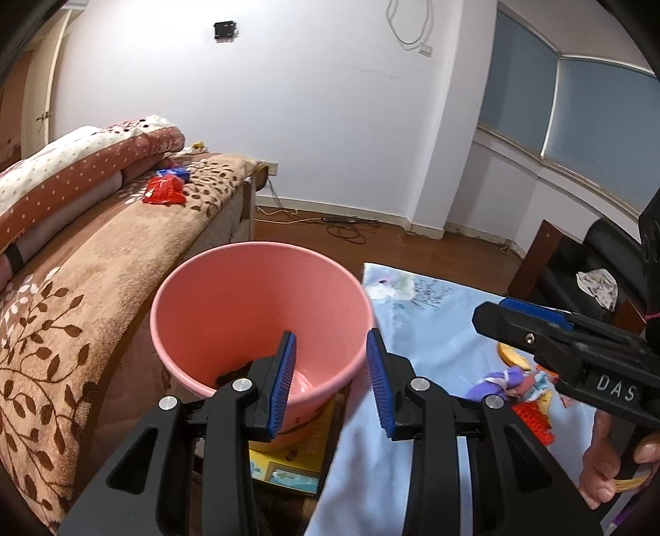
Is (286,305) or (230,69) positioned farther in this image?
(230,69)

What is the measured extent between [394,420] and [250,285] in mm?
296

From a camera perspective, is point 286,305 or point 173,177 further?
point 173,177

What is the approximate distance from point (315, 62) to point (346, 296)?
5.236 ft

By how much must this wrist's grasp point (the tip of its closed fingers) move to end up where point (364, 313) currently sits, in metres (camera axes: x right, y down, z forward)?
(0.035, 0.008, 0.124)

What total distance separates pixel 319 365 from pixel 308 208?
1.51 m

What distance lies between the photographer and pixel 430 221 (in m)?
1.73

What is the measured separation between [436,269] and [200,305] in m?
1.43

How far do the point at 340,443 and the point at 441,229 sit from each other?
1.85m

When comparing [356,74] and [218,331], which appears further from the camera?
[356,74]

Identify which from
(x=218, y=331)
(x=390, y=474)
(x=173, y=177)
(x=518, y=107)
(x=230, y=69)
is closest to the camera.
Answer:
(x=390, y=474)

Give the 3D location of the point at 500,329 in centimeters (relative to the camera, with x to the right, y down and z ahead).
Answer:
(8.9, 3.0, 10.8)

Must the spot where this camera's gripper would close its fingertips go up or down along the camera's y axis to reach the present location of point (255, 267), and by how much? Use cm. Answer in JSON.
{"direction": "up", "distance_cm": 4.1}

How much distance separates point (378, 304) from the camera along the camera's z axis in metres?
0.31

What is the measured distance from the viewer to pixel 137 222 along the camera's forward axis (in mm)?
338

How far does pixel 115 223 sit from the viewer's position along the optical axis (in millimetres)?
314

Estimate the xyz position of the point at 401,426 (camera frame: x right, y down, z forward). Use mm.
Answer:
(21, 47, 64)

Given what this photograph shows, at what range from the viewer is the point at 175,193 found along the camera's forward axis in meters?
0.42

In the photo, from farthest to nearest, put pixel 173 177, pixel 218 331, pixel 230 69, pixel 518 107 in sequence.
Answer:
pixel 518 107 > pixel 230 69 > pixel 173 177 > pixel 218 331

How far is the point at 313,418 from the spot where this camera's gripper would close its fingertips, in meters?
0.17

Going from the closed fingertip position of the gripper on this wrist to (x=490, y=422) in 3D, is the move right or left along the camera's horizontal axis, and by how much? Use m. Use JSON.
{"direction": "right", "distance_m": 0.048}

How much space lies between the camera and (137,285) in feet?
0.83

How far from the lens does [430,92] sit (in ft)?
4.20

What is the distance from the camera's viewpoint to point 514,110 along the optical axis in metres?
1.34

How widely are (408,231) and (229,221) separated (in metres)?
1.42

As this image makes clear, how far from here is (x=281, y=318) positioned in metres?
0.36

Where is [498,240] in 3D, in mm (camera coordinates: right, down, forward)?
(1645, -304, 2072)
